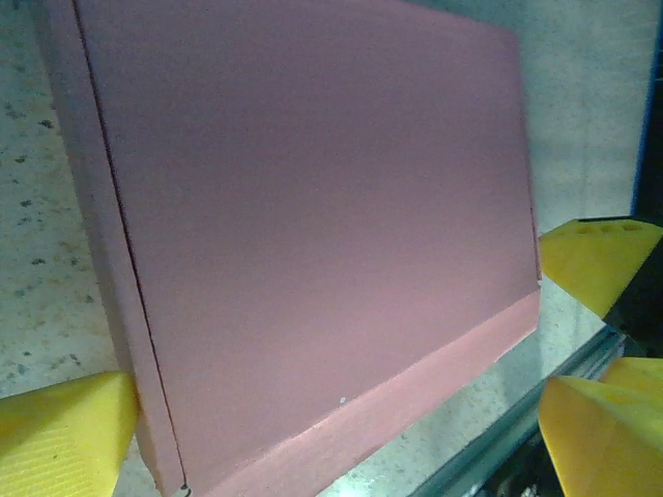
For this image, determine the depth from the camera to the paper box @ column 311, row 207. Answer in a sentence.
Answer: I'd estimate 0.121 meters.
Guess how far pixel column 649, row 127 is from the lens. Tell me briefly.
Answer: Somewhere near 0.537 meters.
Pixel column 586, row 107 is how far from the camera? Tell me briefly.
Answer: Close to 0.365 meters.
